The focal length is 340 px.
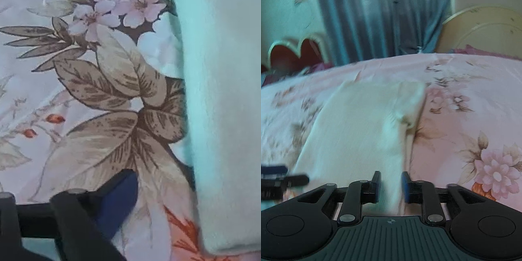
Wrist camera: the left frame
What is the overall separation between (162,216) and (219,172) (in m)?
0.036

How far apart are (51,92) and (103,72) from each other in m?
0.036

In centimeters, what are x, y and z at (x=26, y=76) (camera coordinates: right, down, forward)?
(-6.6, -3.1, 20.6)

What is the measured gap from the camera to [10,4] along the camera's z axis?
0.821 feet

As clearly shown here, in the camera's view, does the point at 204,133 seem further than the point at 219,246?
Yes

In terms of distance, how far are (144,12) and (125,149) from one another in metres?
0.120

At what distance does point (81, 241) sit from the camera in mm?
80

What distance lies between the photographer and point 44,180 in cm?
16.4

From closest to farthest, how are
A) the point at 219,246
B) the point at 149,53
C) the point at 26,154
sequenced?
the point at 219,246 → the point at 26,154 → the point at 149,53

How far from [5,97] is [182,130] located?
10.6 centimetres

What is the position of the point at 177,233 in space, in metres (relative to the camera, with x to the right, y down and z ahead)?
(0.020, 0.048, 0.153)

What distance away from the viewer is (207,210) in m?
0.154

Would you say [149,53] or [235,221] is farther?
[149,53]

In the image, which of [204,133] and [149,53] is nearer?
[204,133]

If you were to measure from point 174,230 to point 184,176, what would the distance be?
3.0 cm

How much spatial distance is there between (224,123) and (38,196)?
103mm

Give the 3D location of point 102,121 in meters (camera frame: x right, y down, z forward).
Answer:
(-0.016, -0.005, 0.190)

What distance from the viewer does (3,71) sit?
0.207 m

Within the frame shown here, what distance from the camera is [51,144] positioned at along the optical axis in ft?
0.581

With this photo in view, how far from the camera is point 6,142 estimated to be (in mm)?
176

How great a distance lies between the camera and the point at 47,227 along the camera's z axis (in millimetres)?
99

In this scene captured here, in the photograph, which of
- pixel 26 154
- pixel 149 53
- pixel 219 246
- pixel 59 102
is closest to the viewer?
pixel 219 246

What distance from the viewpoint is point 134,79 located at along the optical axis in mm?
208
